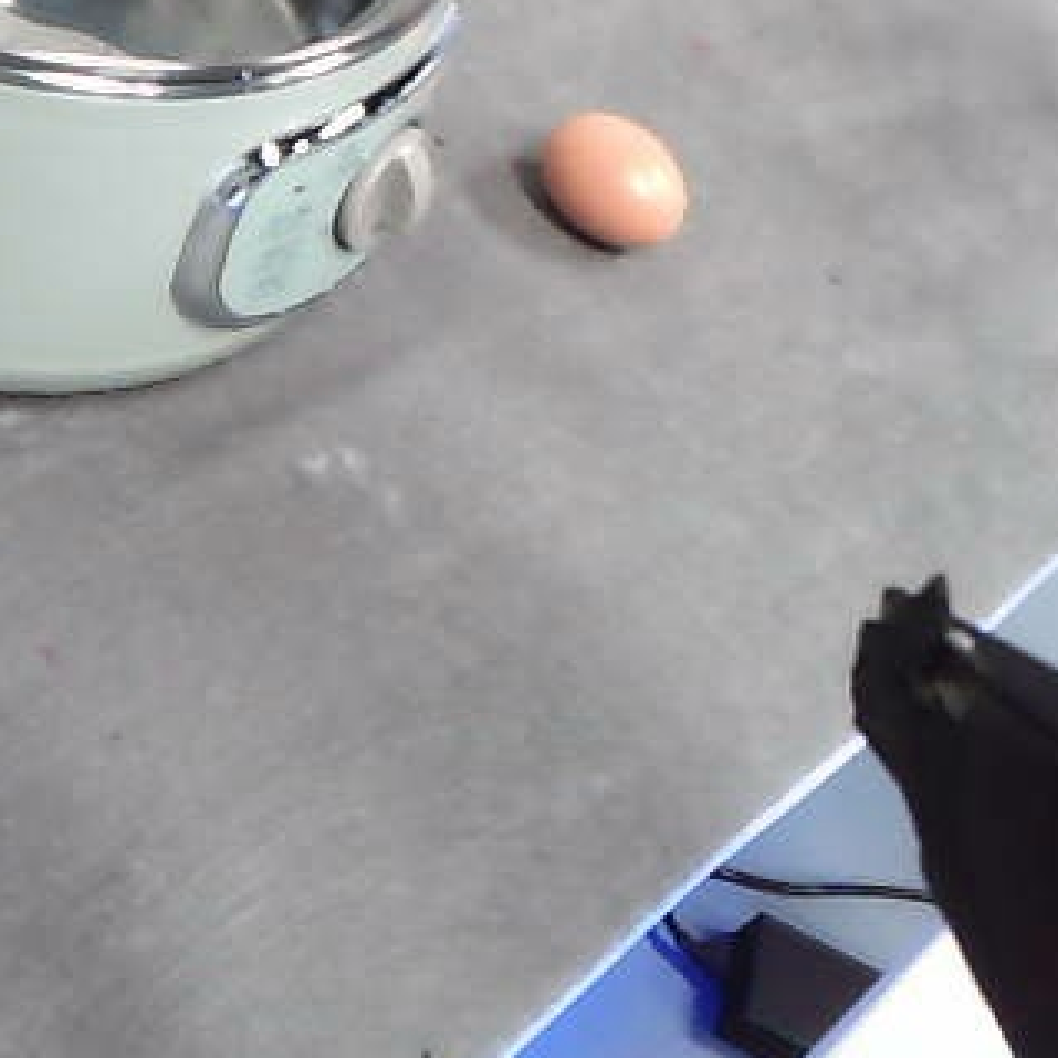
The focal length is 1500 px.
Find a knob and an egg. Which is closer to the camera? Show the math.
Knob: pixel (386, 200), depth ~ 42.3 cm
Egg: pixel (615, 177), depth ~ 54.6 cm
Compare the depths: 42.3 < 54.6
Answer: knob
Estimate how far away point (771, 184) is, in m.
0.620
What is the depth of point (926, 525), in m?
0.523
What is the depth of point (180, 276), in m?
0.399
